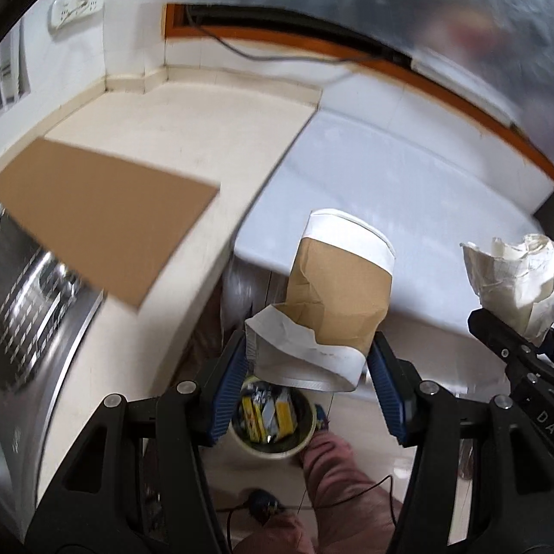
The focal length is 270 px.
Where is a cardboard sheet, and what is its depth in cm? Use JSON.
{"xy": [114, 218], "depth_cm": 22.9}
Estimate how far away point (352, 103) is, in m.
0.480
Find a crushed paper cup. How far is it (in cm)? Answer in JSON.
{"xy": [312, 340], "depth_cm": 10.2}
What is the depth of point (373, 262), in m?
0.118
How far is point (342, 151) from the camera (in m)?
0.418
